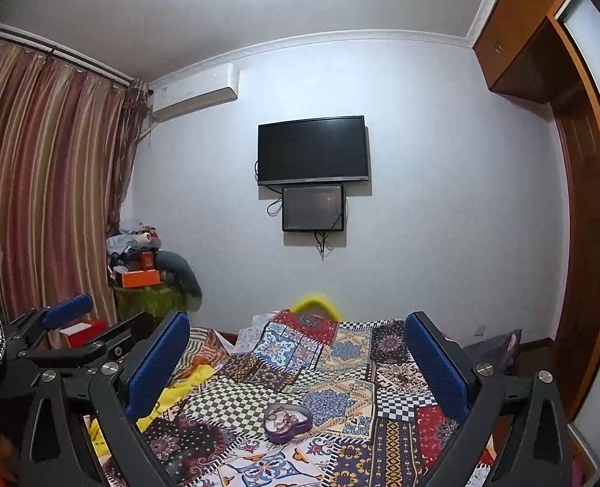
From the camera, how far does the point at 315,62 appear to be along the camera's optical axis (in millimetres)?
1600

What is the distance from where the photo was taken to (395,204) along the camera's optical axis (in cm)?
154.7

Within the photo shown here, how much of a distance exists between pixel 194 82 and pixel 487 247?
2.591 meters

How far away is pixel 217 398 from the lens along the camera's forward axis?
20.15 inches

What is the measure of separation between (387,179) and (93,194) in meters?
2.199

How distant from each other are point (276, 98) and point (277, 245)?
43.53 inches

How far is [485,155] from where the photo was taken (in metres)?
1.364

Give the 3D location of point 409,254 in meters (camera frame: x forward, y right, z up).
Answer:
(1.543, 0.706, -0.073)

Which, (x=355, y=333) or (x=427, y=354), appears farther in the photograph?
(x=355, y=333)

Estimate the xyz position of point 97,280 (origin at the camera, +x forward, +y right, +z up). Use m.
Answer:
(1.463, -1.530, -0.285)

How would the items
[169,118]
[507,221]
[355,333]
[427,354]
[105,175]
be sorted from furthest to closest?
[169,118] > [105,175] > [507,221] > [355,333] > [427,354]

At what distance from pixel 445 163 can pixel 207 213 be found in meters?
1.758

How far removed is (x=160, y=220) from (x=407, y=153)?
6.567 feet

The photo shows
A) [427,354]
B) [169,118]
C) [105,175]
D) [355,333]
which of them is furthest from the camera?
[169,118]

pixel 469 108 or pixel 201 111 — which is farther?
pixel 201 111

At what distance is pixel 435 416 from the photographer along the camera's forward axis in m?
0.389

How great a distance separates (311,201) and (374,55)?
1268 mm

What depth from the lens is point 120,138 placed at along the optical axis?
5.731 ft

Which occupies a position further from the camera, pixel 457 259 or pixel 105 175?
pixel 105 175

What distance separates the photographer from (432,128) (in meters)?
1.449

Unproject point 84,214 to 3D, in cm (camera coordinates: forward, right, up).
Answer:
(142.1, -164.3, 21.9)

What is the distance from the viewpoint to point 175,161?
191.2cm

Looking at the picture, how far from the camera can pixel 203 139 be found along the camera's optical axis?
1839 mm
